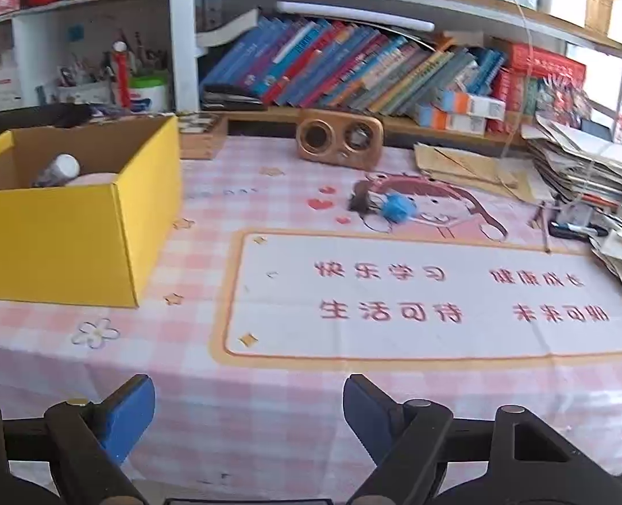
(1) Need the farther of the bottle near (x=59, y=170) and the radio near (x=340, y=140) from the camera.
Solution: The radio
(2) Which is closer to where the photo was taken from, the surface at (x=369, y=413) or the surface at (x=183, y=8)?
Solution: The surface at (x=369, y=413)
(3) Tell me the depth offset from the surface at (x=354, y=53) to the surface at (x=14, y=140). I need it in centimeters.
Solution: -34.9 centimetres
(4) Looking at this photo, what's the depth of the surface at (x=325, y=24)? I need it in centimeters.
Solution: 77.0 centimetres
